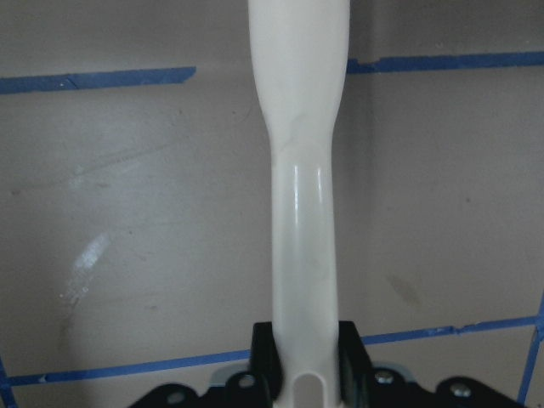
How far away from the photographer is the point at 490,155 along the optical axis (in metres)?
0.311

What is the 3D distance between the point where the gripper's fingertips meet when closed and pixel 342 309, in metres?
0.192

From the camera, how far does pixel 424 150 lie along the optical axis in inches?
11.92

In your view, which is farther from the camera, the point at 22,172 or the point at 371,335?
the point at 371,335

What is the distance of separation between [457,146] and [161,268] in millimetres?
248

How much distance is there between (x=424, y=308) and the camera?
35.4 centimetres

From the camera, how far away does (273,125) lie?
15.1cm

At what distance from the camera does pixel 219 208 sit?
0.298 meters

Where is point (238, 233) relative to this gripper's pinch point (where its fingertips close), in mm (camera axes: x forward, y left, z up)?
(147, 39, 35)

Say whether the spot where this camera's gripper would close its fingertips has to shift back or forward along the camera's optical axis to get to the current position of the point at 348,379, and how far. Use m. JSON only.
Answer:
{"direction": "back", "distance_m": 0.028}

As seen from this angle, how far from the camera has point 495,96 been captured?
29.5 cm

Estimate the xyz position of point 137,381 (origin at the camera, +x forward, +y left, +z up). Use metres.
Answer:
(0.343, 0.118, -0.154)

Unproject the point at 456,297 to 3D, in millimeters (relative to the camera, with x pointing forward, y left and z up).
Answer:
(354, -163, -84)

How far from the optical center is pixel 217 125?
277mm

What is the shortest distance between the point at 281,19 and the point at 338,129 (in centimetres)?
15.0

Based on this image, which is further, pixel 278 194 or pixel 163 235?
pixel 163 235

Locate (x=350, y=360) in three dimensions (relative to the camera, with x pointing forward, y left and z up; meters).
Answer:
(0.128, -0.025, -0.051)

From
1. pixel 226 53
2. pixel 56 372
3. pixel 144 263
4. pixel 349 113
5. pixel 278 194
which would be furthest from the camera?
pixel 56 372

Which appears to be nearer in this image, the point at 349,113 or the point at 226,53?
the point at 226,53

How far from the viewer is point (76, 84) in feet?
0.845

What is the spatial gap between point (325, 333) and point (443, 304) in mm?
256

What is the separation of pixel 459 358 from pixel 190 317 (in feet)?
0.847

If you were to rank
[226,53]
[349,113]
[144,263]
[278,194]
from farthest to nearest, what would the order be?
[144,263] → [349,113] → [226,53] → [278,194]

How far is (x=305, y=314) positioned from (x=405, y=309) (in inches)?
9.57

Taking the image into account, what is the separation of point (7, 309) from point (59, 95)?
0.570ft

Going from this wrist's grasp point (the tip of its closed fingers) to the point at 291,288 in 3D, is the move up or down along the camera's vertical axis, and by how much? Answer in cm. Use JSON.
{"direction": "up", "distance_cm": 2.7}

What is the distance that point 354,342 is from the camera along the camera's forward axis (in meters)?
0.139
